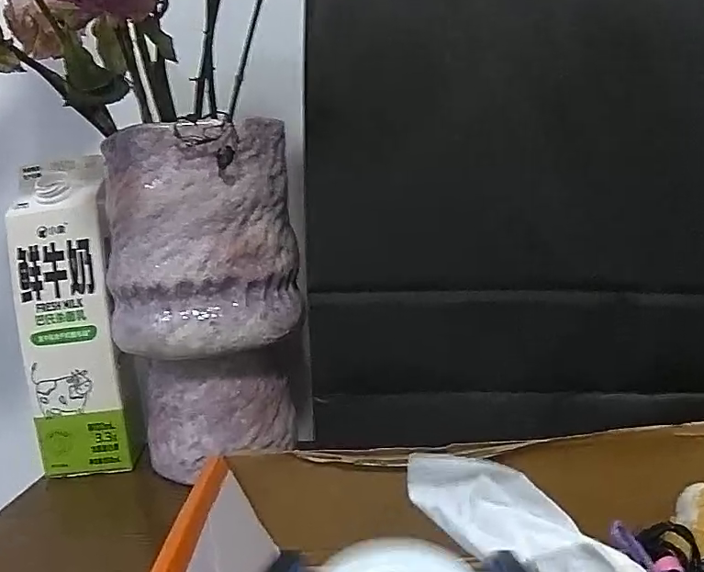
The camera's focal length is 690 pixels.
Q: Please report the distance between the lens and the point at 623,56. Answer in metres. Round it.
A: ~0.38 metres
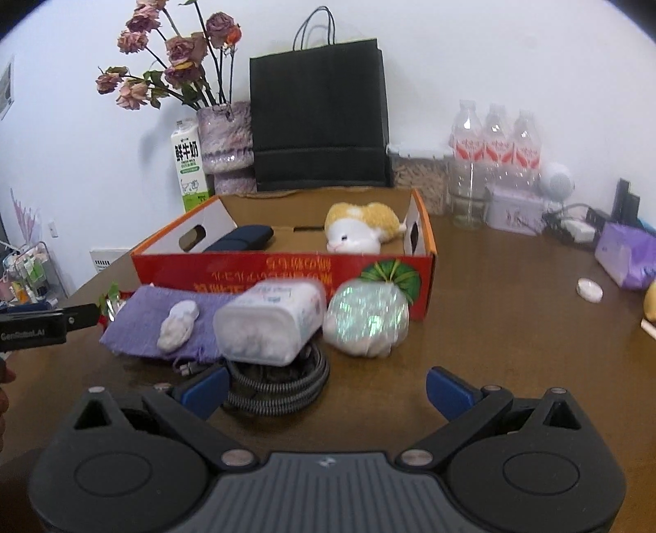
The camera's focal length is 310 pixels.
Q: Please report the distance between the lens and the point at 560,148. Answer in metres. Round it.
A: ~0.45 metres
